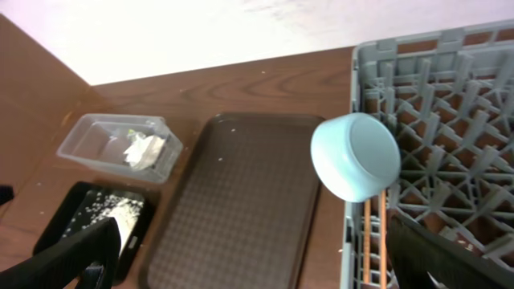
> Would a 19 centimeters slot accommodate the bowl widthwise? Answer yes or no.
yes
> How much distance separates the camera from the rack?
44.1 centimeters
